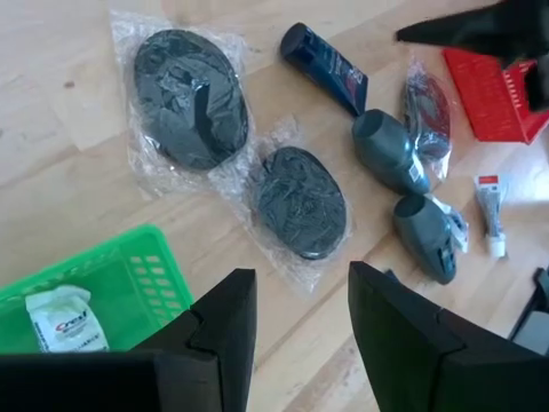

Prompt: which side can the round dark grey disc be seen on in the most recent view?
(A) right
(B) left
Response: (B)

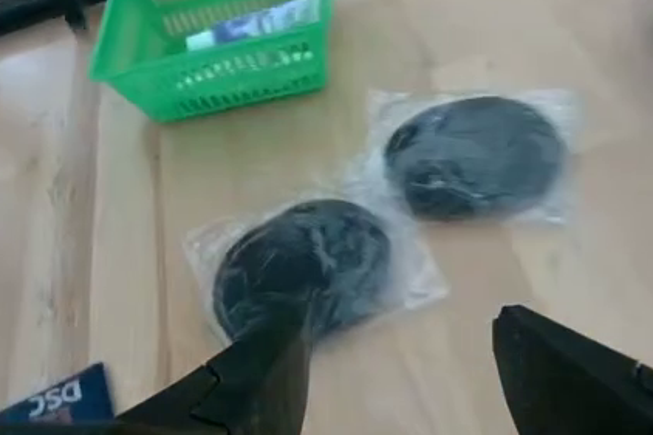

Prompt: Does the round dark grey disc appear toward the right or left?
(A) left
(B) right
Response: (B)

